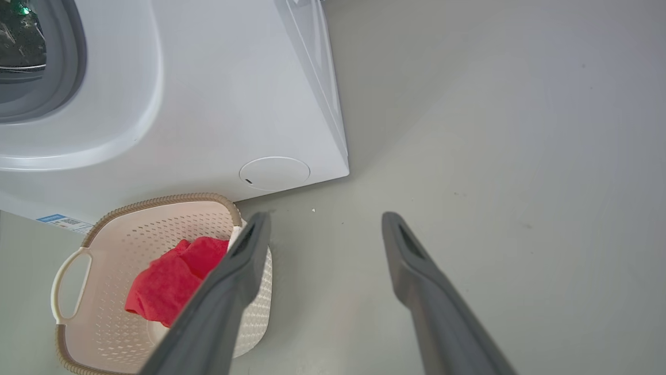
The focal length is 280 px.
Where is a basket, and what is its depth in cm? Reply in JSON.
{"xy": [107, 338], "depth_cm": 44.7}
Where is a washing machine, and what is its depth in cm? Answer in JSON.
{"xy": [137, 99], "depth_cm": 32.4}
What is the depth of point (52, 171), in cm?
39.7
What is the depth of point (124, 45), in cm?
26.5
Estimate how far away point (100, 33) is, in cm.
25.3
